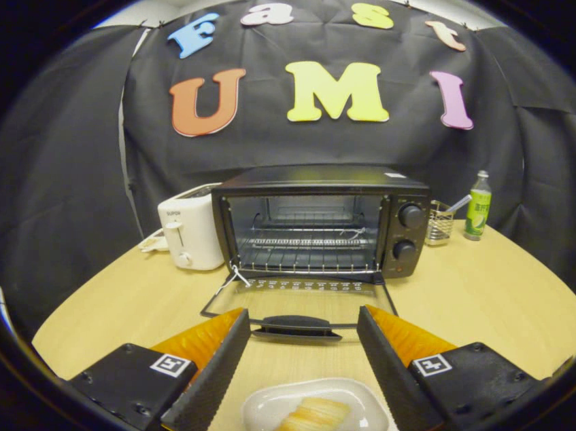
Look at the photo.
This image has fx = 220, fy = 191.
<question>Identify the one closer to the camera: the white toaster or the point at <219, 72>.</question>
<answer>The white toaster is in front.</answer>
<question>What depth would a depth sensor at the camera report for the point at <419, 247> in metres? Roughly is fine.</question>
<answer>It's roughly 0.30 metres from the lens.</answer>
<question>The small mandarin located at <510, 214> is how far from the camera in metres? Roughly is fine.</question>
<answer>I can't spot any small mandarin.</answer>
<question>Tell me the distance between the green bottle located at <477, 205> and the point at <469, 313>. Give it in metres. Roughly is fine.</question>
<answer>Estimated: 0.36 metres.</answer>
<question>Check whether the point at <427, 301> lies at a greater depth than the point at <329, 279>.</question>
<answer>No.</answer>
